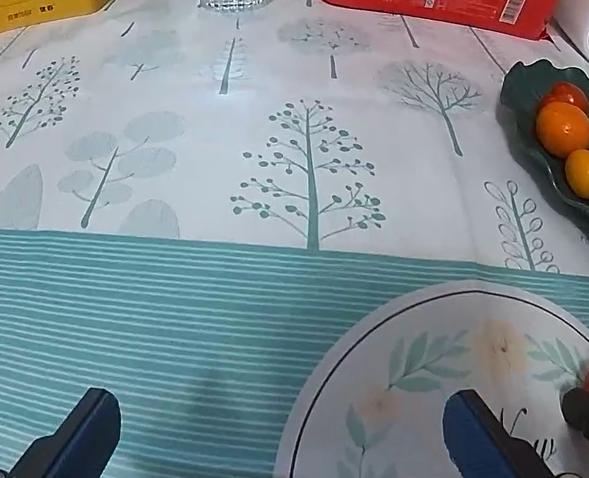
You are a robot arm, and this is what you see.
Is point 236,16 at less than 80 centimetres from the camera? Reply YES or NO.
YES.
